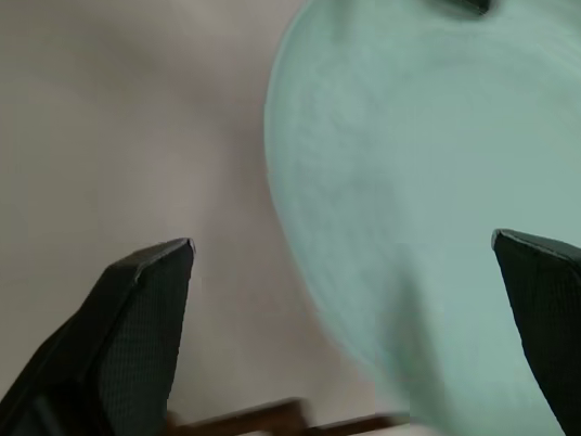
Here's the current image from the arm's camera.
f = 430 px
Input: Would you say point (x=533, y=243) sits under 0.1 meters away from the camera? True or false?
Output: true
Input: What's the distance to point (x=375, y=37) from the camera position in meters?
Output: 0.163
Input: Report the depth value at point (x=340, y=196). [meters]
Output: 0.142
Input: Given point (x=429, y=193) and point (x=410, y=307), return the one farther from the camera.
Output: point (x=429, y=193)
